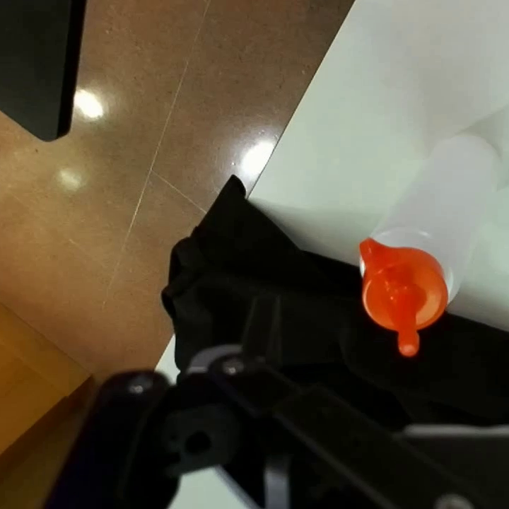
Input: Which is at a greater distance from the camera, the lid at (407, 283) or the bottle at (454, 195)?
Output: The bottle
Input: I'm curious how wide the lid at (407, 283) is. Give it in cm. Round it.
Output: Around 4cm
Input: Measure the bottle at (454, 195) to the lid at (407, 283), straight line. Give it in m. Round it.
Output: Around 0.08m
